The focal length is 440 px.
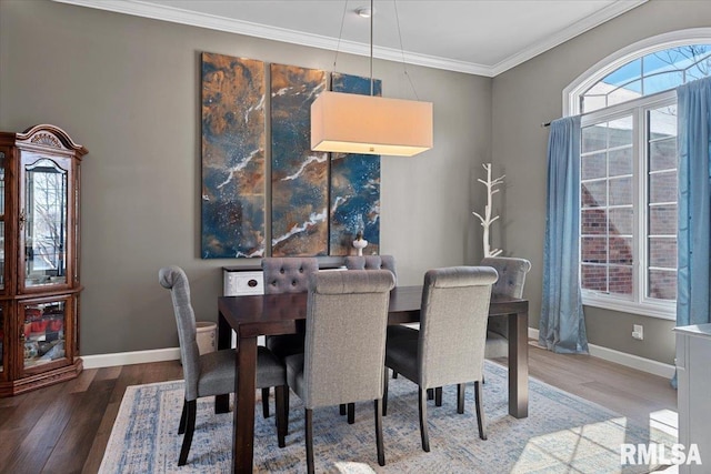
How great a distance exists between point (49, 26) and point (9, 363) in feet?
8.98

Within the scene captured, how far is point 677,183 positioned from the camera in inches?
137

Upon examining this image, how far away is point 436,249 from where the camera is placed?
206 inches

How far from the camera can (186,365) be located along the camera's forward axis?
2.19 m

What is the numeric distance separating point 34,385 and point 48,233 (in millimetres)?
1154

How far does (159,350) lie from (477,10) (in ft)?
14.0

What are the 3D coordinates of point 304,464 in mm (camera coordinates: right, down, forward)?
(-258, 1162, 2234)

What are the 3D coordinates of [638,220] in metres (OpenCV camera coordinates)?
(2.47, -0.15, 3.83)

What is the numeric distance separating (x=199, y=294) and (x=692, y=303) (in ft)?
13.4

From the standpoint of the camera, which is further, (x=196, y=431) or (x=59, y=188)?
(x=59, y=188)

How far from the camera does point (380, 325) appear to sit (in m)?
2.22

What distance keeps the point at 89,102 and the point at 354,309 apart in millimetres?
3226

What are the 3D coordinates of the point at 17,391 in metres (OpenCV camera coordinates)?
(-2.45, 1.12, 3.18)

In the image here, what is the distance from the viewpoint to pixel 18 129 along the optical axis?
141 inches

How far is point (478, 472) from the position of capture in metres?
2.17

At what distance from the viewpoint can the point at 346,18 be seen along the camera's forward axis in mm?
4137

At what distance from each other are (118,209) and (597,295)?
451cm

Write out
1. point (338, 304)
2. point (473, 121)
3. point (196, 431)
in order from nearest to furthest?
point (338, 304) → point (196, 431) → point (473, 121)

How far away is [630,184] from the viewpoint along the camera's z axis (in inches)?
155

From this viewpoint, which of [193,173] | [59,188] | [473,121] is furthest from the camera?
[473,121]

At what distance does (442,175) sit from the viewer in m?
5.28

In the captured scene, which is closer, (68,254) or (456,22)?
(68,254)

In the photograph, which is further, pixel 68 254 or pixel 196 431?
pixel 68 254
